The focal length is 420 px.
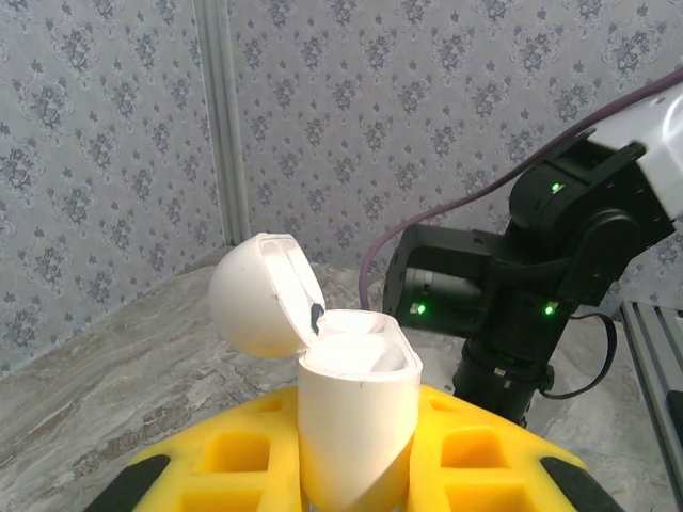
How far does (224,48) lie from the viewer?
0.721m

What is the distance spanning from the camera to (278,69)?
739 millimetres

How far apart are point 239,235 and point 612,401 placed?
704 millimetres

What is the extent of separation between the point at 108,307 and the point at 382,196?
49.4 cm

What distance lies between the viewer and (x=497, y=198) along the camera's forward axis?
663 millimetres

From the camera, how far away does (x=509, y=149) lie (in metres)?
0.648

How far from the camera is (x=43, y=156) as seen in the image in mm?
535

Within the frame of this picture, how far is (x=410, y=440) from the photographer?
66 mm

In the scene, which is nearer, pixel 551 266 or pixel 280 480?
pixel 280 480

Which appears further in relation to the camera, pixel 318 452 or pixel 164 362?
pixel 164 362

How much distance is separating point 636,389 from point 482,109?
433 mm

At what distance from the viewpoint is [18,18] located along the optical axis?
0.483 metres

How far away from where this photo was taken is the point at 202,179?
801 mm

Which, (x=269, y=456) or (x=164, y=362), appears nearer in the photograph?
(x=269, y=456)

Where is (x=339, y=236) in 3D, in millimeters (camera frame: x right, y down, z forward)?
(1, -39, 828)

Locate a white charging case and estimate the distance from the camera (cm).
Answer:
(358, 417), 6.1 cm

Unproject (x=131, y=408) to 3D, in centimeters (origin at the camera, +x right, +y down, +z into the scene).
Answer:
(-22.9, 16.7, 45.7)

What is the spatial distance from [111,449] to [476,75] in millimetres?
670
